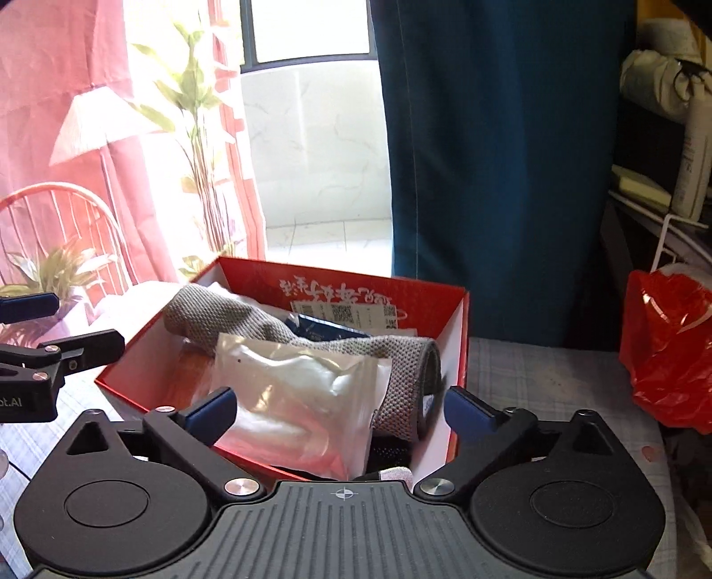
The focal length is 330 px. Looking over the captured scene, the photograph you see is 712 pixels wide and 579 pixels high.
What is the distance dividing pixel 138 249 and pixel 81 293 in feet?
0.57

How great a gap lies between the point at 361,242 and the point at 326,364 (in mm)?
1584

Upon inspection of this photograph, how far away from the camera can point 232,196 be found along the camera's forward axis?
893 mm

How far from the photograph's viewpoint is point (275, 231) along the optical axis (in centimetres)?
203.2

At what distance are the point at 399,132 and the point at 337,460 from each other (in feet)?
1.14

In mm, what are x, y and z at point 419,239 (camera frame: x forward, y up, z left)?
(421, 95, -104)

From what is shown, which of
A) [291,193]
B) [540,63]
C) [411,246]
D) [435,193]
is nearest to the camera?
[540,63]

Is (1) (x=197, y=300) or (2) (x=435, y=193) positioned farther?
(2) (x=435, y=193)

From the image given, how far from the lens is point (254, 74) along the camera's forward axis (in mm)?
1510

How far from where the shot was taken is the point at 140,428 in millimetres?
76

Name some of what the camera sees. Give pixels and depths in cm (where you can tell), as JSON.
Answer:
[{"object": "red plastic bag", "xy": [668, 356]}, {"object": "pouch", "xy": [294, 392], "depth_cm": 26.6}, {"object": "blue packet", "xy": [325, 329], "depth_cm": 33.4}, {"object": "box", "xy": [338, 285], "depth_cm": 36.8}, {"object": "cloth", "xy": [232, 320], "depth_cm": 33.5}]

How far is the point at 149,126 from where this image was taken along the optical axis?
0.56m

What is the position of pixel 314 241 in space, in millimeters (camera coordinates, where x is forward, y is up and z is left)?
(1866, 400, 143)

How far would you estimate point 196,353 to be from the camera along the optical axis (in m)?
0.32

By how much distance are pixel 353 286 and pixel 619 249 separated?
0.35m

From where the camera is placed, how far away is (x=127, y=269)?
61.3cm

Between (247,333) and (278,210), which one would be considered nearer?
(247,333)

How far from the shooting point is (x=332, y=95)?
158.5 cm
